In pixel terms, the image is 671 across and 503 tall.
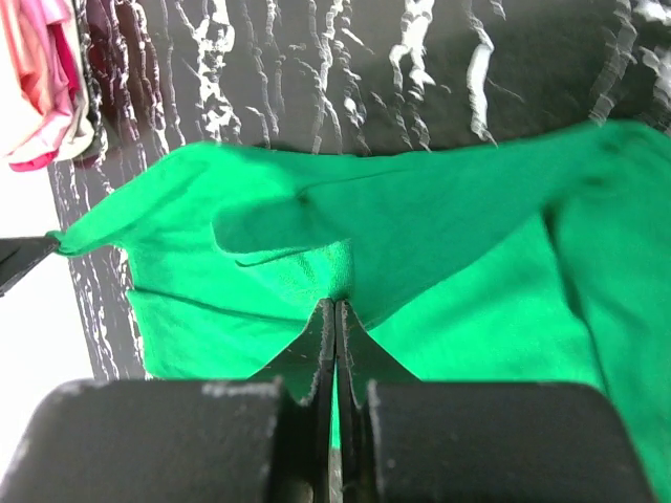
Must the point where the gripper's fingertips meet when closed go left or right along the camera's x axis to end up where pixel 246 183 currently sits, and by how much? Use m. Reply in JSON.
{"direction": "left", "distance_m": 0.079}

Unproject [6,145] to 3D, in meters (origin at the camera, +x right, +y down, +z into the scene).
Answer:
(-0.436, -0.145, 0.532)

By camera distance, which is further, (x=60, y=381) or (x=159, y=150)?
(x=60, y=381)

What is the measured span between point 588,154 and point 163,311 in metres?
0.497

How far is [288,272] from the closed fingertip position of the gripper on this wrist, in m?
0.027

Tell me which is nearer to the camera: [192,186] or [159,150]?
[192,186]

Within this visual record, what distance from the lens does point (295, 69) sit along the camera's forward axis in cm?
31.8

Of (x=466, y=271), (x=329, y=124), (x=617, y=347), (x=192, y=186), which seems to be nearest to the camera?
(x=617, y=347)

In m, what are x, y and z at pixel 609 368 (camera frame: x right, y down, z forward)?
(0.146, 0.061, 0.220)

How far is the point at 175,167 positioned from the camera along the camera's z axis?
1.233 feet

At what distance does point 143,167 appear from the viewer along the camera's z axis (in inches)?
19.50

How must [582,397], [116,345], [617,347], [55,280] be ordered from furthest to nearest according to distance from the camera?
[55,280]
[116,345]
[617,347]
[582,397]

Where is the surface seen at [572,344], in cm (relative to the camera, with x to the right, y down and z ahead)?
(13.0, 4.9, 22.7)

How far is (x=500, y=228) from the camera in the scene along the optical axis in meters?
0.238

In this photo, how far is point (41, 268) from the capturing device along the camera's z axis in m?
0.739

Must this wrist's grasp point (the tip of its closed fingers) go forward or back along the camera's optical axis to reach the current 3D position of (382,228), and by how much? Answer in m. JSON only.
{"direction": "forward", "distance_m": 0.123}

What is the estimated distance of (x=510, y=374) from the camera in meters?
0.251

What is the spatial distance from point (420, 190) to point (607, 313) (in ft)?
0.410

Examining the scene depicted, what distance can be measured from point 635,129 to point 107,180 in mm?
597

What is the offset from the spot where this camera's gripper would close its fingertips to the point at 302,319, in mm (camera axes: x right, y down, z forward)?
(-32, 37, 222)

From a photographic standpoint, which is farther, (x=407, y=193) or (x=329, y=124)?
(x=329, y=124)

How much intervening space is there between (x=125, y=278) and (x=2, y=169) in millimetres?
327

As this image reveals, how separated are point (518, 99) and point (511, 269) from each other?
9.6 centimetres

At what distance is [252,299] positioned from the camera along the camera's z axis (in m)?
0.413

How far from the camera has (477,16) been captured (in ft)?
0.750

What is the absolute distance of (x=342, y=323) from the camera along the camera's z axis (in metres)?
0.118

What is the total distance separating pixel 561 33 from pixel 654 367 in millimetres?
177
